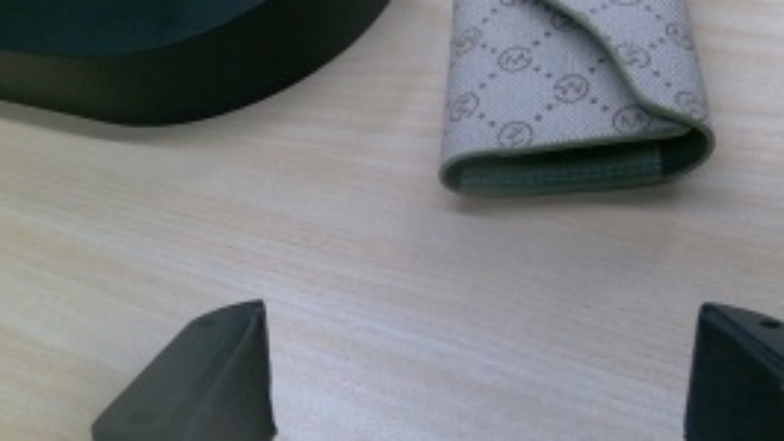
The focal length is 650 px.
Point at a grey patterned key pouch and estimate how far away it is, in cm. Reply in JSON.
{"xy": [572, 69], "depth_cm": 15.9}
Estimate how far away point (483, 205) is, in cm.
17.1
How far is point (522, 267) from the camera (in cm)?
15.9
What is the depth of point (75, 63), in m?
0.20
